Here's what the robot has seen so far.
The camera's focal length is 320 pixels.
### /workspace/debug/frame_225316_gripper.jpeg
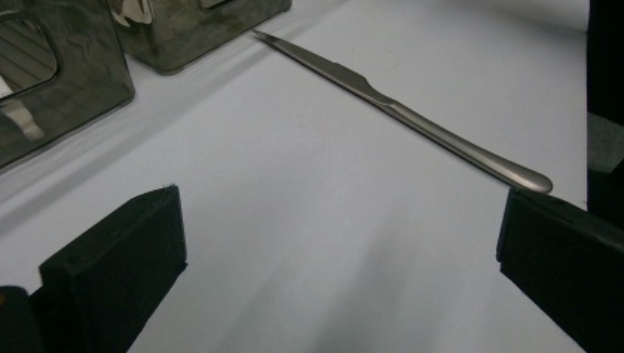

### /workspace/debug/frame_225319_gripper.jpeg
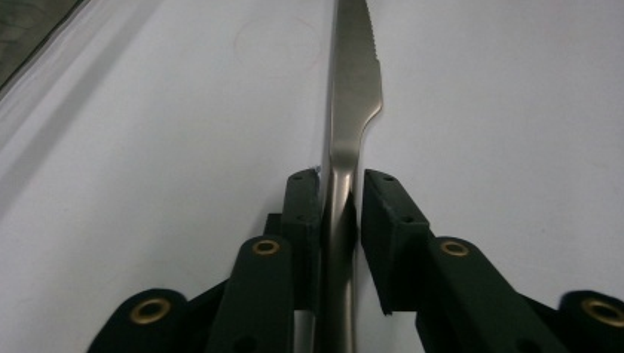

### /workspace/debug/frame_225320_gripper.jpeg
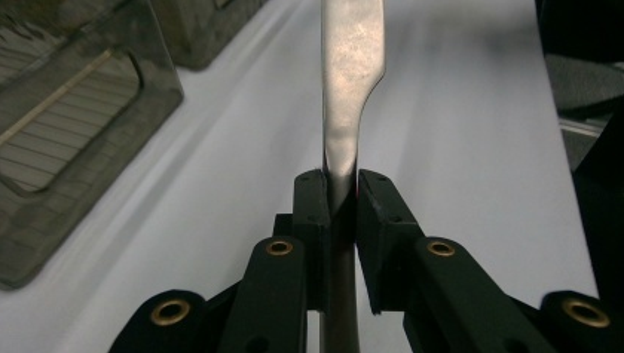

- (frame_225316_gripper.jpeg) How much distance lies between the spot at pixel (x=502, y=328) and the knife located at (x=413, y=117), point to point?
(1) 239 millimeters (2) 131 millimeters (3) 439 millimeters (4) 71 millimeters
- (2)
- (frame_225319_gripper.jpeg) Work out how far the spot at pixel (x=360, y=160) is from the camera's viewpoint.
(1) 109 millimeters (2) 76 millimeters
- (1)
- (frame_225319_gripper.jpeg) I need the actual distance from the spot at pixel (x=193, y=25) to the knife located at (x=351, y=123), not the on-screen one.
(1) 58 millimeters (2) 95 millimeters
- (2)
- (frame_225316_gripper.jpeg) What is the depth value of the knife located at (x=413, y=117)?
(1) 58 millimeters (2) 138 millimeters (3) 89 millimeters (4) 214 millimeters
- (4)
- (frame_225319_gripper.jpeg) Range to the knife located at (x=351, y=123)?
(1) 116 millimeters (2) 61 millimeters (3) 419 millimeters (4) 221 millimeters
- (1)
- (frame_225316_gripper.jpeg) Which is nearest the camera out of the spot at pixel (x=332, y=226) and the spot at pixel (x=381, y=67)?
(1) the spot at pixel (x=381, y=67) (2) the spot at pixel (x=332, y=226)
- (2)
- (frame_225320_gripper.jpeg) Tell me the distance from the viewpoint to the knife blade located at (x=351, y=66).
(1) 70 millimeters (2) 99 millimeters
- (2)
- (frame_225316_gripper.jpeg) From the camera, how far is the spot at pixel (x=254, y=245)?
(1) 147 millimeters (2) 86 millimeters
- (1)
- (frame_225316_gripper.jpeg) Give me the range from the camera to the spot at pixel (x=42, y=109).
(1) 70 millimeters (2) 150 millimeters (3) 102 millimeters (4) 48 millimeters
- (2)
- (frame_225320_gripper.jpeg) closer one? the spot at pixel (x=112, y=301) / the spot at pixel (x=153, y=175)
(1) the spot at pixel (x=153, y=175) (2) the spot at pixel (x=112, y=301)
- (2)
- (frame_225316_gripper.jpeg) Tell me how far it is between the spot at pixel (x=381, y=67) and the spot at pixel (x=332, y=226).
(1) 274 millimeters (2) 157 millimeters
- (2)
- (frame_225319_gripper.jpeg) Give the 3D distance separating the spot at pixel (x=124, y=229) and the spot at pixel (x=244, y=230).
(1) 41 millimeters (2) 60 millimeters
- (1)
